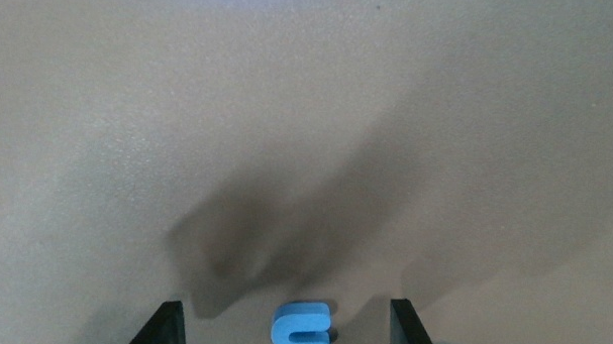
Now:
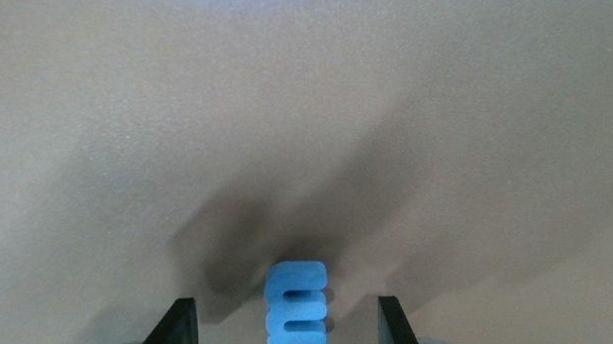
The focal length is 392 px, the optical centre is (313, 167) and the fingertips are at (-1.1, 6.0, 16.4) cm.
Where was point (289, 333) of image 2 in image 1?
out of view
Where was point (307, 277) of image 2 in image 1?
[312, 320]
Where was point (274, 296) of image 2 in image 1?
[281, 336]
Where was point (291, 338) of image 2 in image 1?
out of view
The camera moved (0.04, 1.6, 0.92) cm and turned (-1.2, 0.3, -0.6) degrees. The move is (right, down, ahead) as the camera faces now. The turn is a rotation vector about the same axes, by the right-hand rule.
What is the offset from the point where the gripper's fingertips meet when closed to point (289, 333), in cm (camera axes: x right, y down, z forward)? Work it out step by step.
Same point in image 1: out of view, so can't triangulate
Depth by eye ≈ 15.1 cm
Right of the camera = (x − centre x) × depth ÷ focal length = (289 − 313) × 15.1 ÷ 392 = -0.9 cm
Down from the camera = (y − centre y) × depth ÷ focal length = (333 − 167) × 15.1 ÷ 392 = 6.4 cm
From the fingertips = (right, down, depth) − fingertips = (-0.9, 6.4, 15.1) − (-1.1, 6.0, 16.4) = (0.2, 0.4, -1.3) cm
Is that point where the fingertips would close? yes
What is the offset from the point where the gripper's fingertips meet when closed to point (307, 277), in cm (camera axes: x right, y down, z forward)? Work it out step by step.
Same point in image 1: (312, 320)
Lens distortion: small
With the camera's turn undone = (312, 320) rotated by (1.2, -0.3, 0.6) degrees = (308, 311)
Shift in y = 311 − 277 = 34 px
Pixels from centre = 311 − 167 = 144 px
Depth = (focal length × move down − pixels from centre × move ahead) ÷ shift = (392 × 1.6 − 144 × 0.92) ÷ 34 = (627.2 − 132.48) ÷ 34 = 494.72 ÷ 34 = 14.6 cm
Right of the camera = (x − centre x) × depth ÷ focal length = (307 − 313) × 14.6 ÷ 392 = -0.2 cm
Down from the camera = (y − centre y) × depth ÷ focal length = (277 − 167) × 14.6 ÷ 392 = 4.1 cm
From the fingertips = (right, down, depth) − fingertips = (-0.2, 4.1, 14.6) − (-1.1, 6.0, 16.4) = (0.9, -1.9, -1.8) cm
Is that point where the fingertips would close? no
